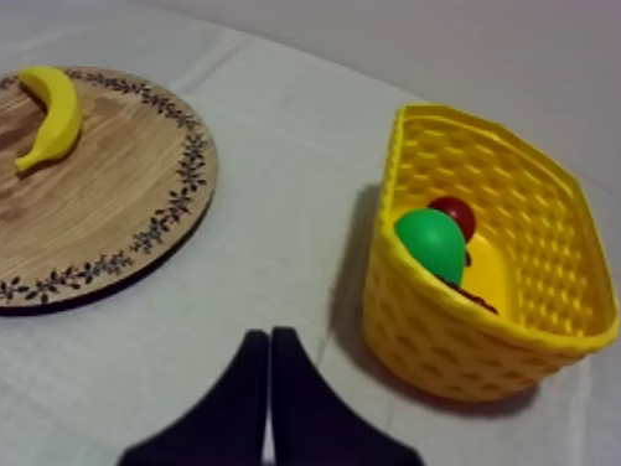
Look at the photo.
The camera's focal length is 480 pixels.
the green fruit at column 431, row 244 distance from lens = 338 millimetres
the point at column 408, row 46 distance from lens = 590 millimetres
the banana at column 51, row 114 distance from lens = 360 millimetres
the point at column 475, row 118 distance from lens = 386 millimetres
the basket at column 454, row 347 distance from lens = 260 millimetres
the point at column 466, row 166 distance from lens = 414 millimetres
